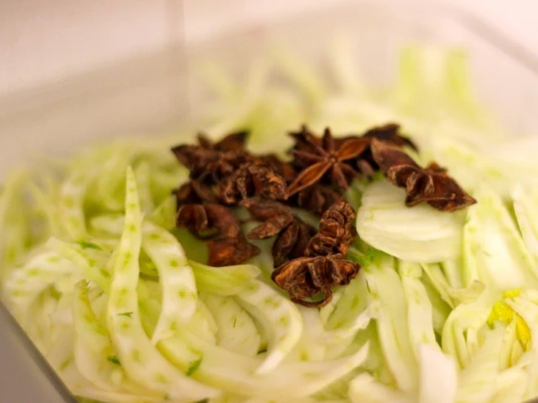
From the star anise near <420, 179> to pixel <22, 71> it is 13.6 cm.
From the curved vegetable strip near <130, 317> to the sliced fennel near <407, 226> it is 7.7 cm.
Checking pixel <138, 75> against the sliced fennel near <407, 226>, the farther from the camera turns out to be pixel <138, 75>.
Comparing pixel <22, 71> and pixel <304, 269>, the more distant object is pixel <22, 71>.
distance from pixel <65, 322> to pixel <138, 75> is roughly 12.2 cm
